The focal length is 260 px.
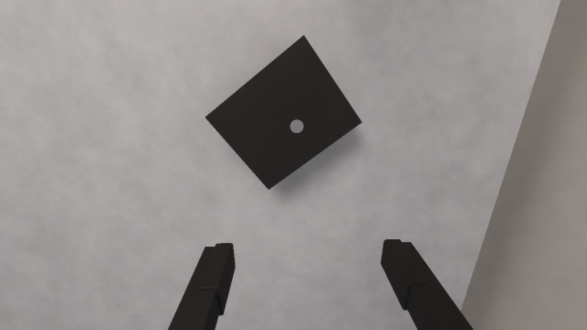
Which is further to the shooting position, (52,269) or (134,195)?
(52,269)

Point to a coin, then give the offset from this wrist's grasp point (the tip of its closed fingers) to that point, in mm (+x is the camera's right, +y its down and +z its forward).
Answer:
[296, 126], offset (-3, -103, 255)

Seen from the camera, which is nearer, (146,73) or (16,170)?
(146,73)

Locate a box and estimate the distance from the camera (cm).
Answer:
[275,109], 37.7 cm

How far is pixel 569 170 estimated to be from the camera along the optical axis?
457 mm

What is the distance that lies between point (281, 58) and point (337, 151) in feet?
0.682

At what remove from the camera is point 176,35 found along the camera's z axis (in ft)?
1.362

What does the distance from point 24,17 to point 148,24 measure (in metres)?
0.190

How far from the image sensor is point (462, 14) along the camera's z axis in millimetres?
418

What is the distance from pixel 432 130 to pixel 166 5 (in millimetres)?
502

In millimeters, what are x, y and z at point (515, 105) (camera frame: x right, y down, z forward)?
(408, -109, 470)

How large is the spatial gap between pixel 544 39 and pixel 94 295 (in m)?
1.026

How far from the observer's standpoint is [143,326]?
616 mm

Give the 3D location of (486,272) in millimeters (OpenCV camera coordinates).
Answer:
(479, 268, 636)

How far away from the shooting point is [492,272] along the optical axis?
61.6cm

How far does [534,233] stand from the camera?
51.8 cm

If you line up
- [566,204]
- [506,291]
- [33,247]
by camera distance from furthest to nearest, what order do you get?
[506,291] > [33,247] > [566,204]

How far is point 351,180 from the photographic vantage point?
0.508 m

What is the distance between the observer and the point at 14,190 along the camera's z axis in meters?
0.493
